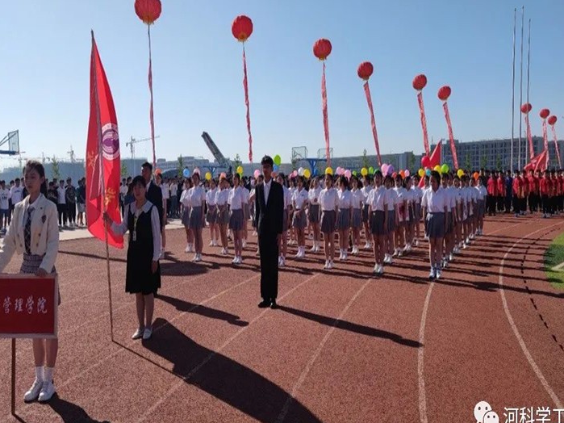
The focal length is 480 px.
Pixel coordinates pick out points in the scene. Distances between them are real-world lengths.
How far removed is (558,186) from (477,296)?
20228 mm

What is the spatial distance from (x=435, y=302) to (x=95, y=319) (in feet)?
17.3

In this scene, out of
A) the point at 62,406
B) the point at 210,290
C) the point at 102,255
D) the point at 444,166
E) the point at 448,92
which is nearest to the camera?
the point at 62,406

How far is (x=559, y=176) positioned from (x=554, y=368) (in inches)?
918

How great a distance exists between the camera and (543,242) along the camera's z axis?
14894 millimetres

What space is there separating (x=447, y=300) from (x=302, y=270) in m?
3.59

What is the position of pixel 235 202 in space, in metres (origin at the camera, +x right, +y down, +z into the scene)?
(-1.14, -0.22, 11.74)

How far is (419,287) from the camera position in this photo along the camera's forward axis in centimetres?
889

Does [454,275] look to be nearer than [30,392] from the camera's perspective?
No

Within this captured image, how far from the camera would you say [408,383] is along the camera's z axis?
4.68 metres

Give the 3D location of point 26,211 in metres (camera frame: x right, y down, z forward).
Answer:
(-2.37, 0.00, 4.46)

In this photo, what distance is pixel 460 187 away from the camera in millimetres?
12931

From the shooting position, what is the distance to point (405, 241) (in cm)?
1407

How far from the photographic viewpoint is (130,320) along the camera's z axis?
22.7 feet

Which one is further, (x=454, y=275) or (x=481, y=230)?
(x=481, y=230)

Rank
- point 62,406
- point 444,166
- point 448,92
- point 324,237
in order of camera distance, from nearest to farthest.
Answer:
1. point 62,406
2. point 324,237
3. point 444,166
4. point 448,92

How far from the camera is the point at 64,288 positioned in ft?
29.7

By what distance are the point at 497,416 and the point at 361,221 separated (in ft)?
31.1

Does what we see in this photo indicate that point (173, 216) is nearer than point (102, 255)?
No

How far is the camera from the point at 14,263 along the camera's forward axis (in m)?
11.7

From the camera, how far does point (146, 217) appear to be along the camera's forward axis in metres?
5.92

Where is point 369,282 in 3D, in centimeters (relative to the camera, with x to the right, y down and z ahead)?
(171, 139, 943)

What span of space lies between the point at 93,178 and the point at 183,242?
9727 millimetres
